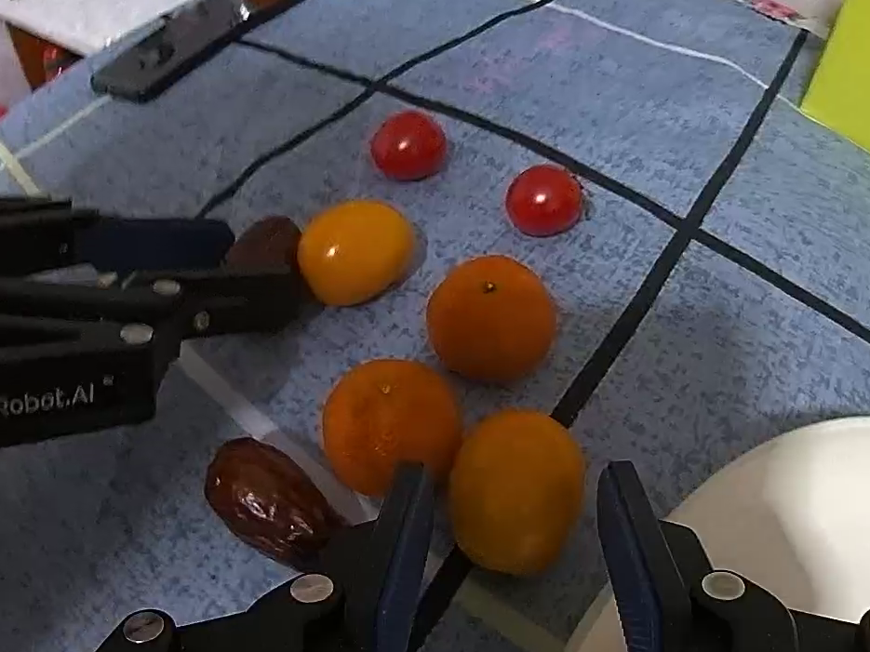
A grasp on the small red fruit seen at (x=408, y=148) requires a jaw opening of about 1 inch.
Looking at the white plate and the small red fruit seen at (x=408, y=148), the one further back is the small red fruit.
